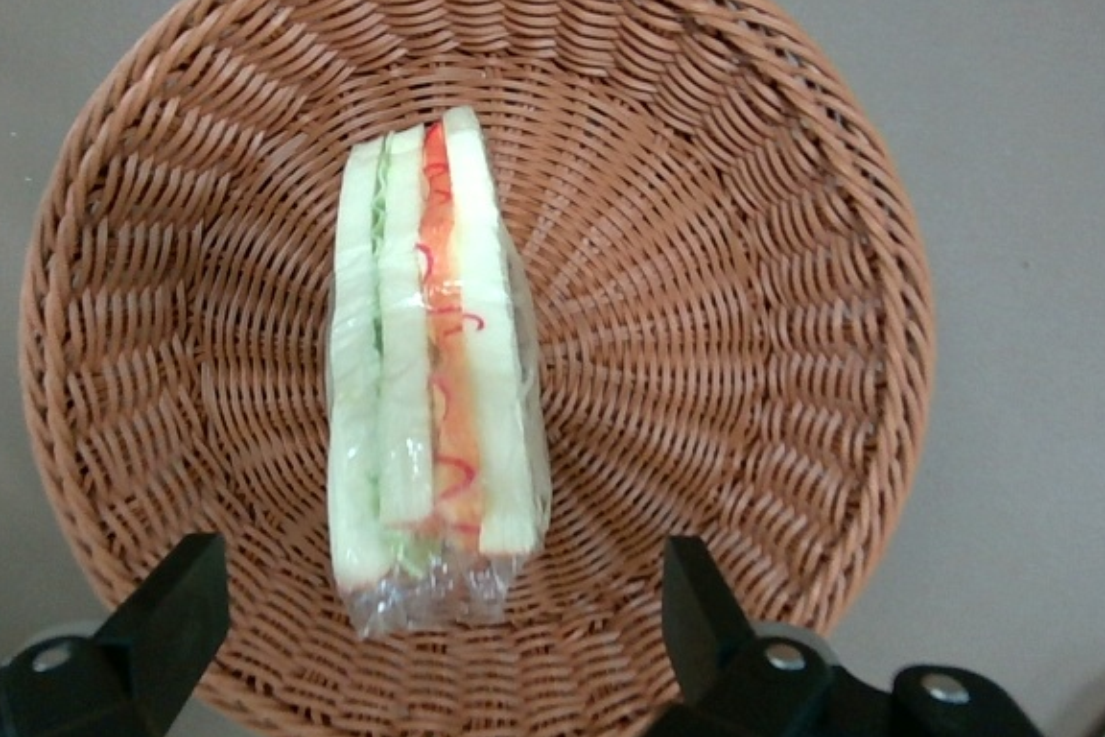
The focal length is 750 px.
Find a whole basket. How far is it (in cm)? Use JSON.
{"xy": [706, 212], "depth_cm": 27.1}
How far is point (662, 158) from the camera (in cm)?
26.8
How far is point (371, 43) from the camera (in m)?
0.253
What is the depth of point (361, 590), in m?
0.169
